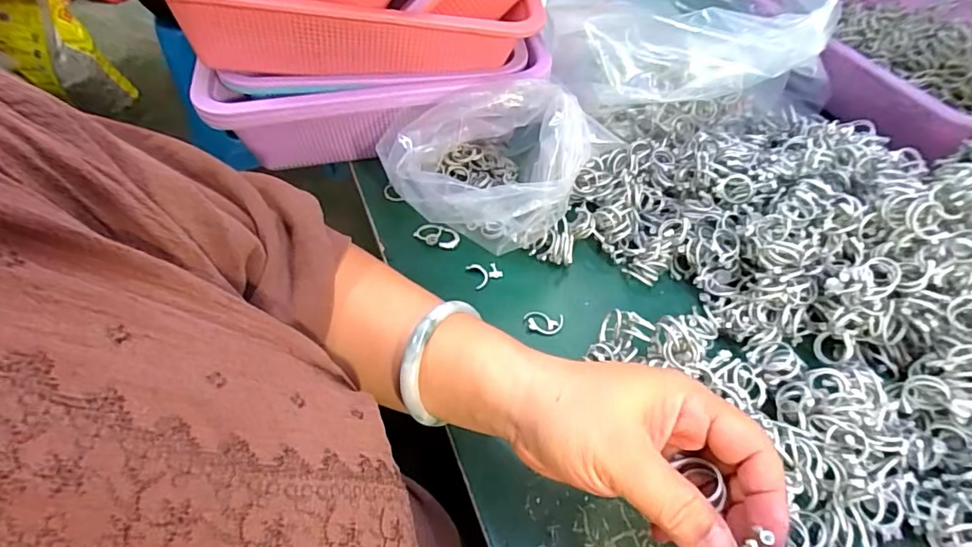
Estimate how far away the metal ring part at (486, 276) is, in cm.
41.9
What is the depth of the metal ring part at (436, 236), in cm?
44.1
